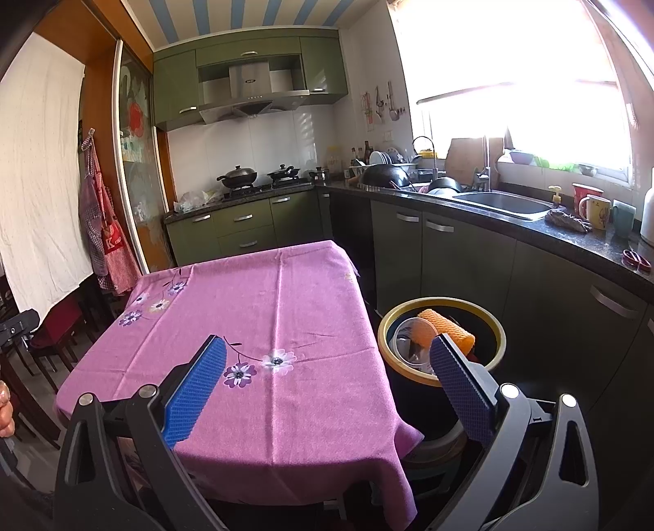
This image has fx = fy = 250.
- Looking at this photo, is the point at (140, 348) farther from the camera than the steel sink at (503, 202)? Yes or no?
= No.
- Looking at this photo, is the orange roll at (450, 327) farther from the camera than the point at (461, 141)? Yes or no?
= No.
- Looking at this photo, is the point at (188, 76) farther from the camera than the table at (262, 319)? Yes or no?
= Yes.
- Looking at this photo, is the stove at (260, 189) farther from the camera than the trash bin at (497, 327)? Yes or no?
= Yes.
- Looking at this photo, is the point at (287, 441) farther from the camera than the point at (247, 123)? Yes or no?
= No.
